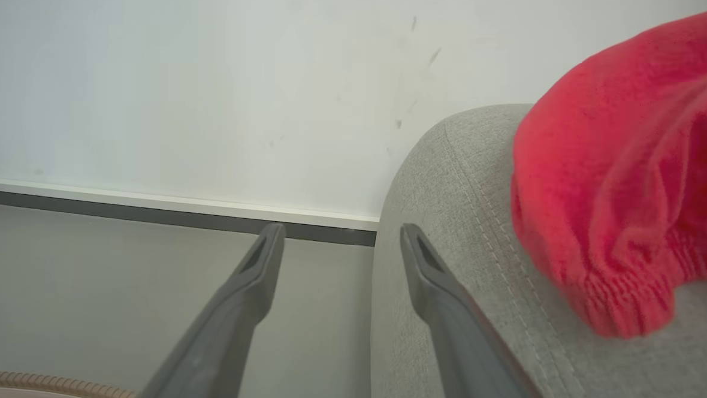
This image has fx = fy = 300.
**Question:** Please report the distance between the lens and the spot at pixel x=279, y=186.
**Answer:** 51.5 cm

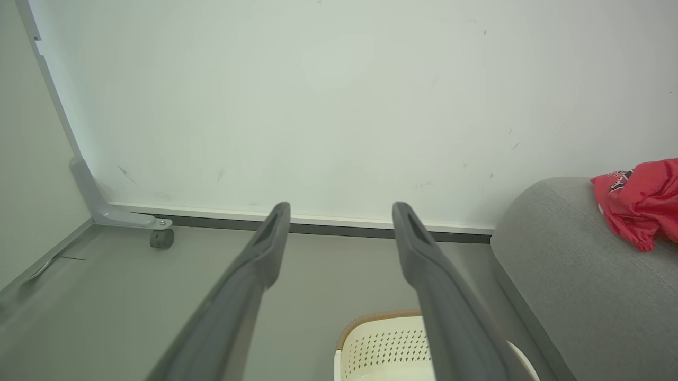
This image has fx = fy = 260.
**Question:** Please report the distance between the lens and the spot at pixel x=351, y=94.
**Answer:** 60.0 cm

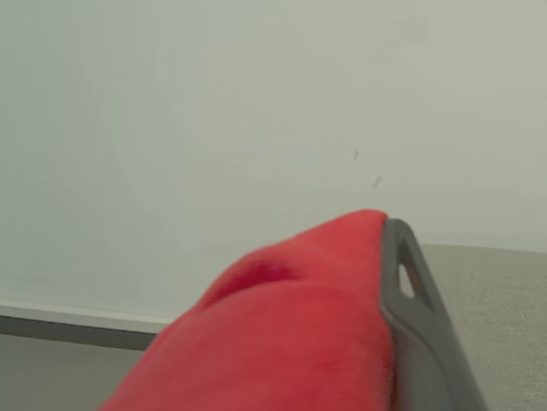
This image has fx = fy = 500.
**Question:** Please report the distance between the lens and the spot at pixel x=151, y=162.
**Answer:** 73.2 cm

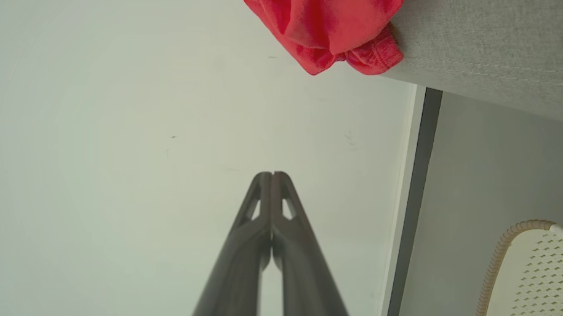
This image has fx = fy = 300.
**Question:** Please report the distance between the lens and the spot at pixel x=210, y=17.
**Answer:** 55.5 cm

